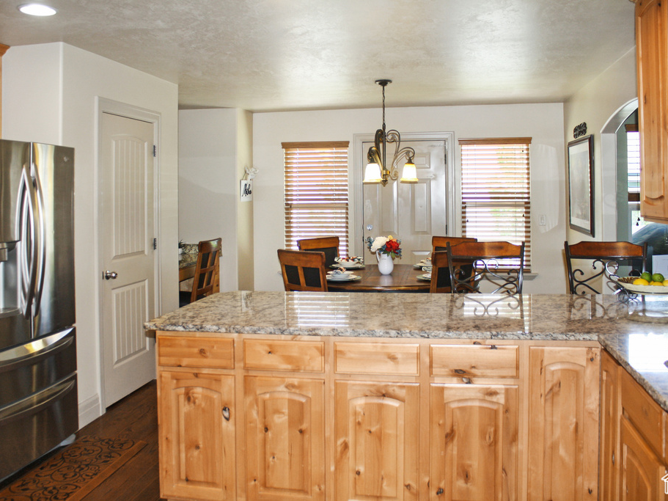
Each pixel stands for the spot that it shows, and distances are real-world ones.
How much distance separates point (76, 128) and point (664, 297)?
135 inches

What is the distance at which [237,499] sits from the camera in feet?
7.47

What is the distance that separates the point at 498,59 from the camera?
4.24 m

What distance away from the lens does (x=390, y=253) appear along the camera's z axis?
4.67m

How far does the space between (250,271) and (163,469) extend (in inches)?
172

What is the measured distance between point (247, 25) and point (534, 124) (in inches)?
151

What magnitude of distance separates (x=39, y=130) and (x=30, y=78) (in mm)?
333

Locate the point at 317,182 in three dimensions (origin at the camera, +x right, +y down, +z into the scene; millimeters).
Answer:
(-183, -769, 6560)

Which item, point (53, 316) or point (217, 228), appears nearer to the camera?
point (53, 316)

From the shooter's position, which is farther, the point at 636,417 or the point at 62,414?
the point at 62,414

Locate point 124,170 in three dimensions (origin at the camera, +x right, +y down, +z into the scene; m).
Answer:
(-1.50, -0.57, 4.12)

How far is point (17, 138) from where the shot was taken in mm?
3624

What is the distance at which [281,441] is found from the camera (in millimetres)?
2226

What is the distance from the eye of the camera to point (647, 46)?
248cm

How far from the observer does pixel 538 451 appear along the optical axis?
211 centimetres

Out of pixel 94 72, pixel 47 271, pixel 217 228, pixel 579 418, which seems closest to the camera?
pixel 579 418

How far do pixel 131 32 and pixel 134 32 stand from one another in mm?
17

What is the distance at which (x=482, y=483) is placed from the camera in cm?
214

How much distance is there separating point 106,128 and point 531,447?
327 cm

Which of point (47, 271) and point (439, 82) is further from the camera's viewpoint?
point (439, 82)

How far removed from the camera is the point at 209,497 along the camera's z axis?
2.30 meters

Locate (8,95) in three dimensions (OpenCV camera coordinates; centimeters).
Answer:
(-206, -98, 362)

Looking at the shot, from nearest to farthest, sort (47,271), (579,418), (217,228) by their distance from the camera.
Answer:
1. (579,418)
2. (47,271)
3. (217,228)
